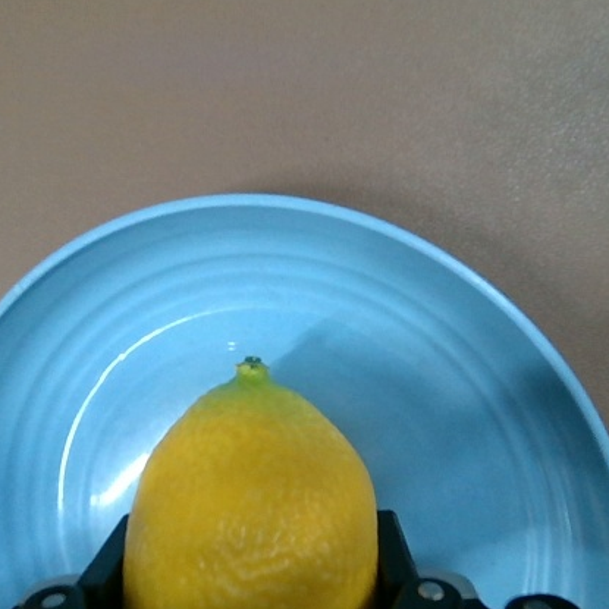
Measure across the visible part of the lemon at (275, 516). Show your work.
True span ≈ 5.3 cm
Opposite edges: (131, 516), (374, 516)
Span in pixels = 374 - 131 = 243 px
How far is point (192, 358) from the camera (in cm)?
16.4
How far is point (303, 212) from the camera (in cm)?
13.6
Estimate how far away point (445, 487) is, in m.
0.153
